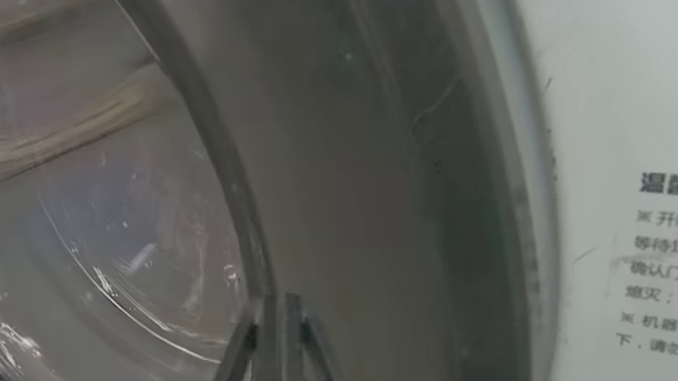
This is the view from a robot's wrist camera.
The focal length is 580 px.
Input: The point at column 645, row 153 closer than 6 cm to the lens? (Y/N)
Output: N
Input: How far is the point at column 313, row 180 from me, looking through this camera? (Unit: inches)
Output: around 4.8 in
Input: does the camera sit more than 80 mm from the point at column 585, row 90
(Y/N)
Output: Y
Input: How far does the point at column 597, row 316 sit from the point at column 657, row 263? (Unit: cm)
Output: around 1.8 cm
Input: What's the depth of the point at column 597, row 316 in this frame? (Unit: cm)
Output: around 13.7 cm
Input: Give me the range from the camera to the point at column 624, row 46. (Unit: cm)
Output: around 11.5 cm
